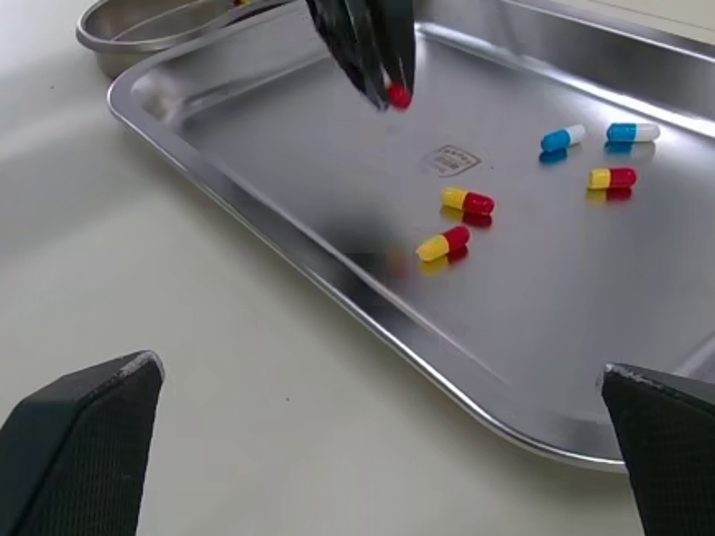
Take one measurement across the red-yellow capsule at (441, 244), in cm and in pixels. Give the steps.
Actual size ~ 2.0 cm
Edge pixels: (420, 256), (468, 231)
Size in pixels = sqrt((468 - 420)**2 + (256 - 231)**2) = 54 px
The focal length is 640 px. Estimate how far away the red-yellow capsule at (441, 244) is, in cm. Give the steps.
Depth = focal length * actual size / size in pixels = 640 * 2.0 / 54 = 23.7 cm
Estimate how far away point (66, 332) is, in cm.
22.7
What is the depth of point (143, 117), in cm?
28.0
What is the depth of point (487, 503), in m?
0.161
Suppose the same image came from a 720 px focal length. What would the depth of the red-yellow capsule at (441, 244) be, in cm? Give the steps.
Depth = focal length * actual size / size in pixels = 720 * 2.0 / 54 = 26.7 cm
